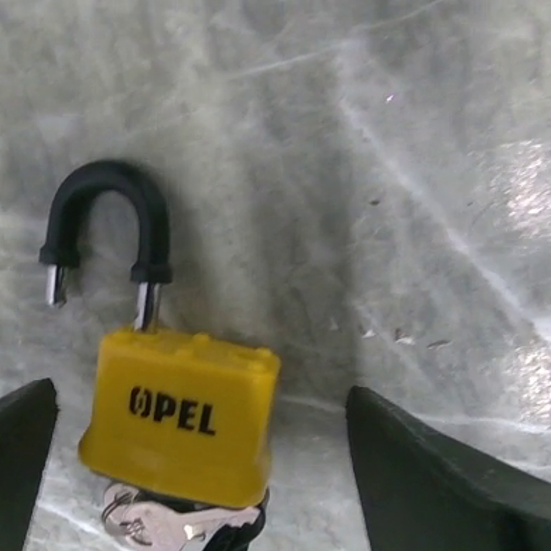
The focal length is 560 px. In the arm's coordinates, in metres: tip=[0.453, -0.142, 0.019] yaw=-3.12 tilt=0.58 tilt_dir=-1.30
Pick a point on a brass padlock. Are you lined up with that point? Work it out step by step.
Brass padlock: pixel (182, 400)
Going straight down, the gripper lands at: (200, 399)
Gap right in the picture ≈ -0.001 m
Gap up in the picture ≈ 0.007 m
Picture right, in the arm's axes = (cos(yaw), sin(yaw)) = (cos(-3.12), sin(-3.12)) = (-1.000, -0.022)
Picture up, in the arm's axes = (-sin(yaw), cos(yaw)) = (0.022, -1.000)
Move = gap right × picture right + gap up × picture up = -0.001 × (-1.000, -0.022) + 0.007 × (0.022, -1.000) = (0.001, -0.007) m
Goal = tip + move = (0.453, -0.142) + (0.001, -0.007) = (0.454, -0.149) m
Length of the move = √(0.001² + (-0.007)²) = 0.007 m
Lined up (within 0.02 m)? 0.007 < 0.02, so yes
